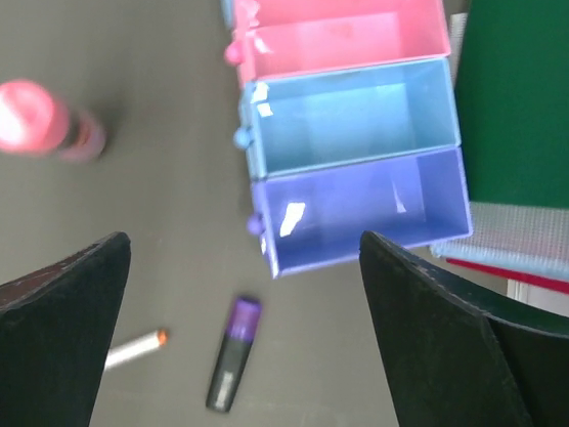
Input: What is the distance that the fingertips are from the violet-blue bin at (313, 214) (metres)? Just the number.
Output: 0.243
Input: Please report the distance between the fingertips and the pink-capped tube at (25, 120). Answer in metres. Just the number.
Output: 0.172
Input: How far to go forward till I'm level with the purple marker at (246, 313) (metres)? Just the number.
Output: 0.064
